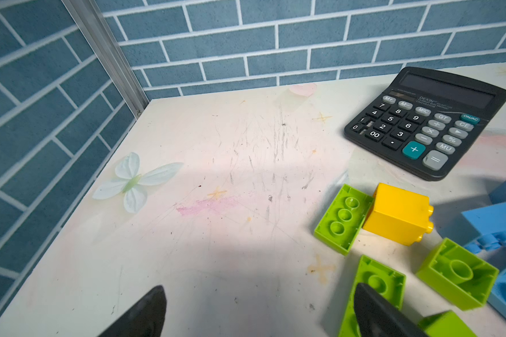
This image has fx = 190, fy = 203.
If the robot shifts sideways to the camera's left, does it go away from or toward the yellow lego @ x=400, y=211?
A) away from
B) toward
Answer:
A)
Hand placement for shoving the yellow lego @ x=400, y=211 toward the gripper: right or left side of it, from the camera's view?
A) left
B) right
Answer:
B)
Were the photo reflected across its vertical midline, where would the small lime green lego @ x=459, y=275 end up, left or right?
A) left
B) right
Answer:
A)
